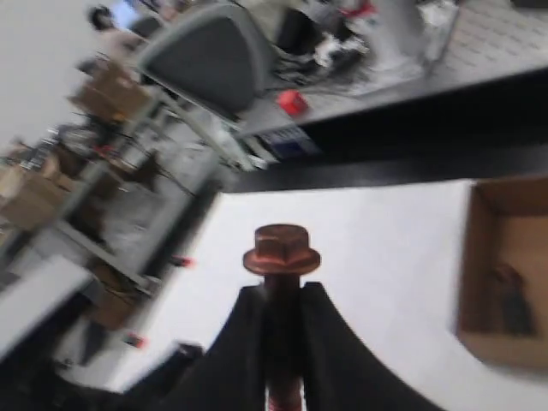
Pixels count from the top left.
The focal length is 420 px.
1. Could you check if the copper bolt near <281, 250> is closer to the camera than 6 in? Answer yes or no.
Yes
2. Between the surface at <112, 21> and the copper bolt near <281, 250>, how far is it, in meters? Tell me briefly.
The distance separating the copper bolt near <281, 250> and the surface at <112, 21> is roughly 3.740 m.
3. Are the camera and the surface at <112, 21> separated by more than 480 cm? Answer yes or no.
No
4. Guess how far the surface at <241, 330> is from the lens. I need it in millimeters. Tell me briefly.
The camera is separated from the surface at <241, 330> by 90 mm.
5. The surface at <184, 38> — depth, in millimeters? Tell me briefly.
The distance from the camera to the surface at <184, 38> is 1108 mm.
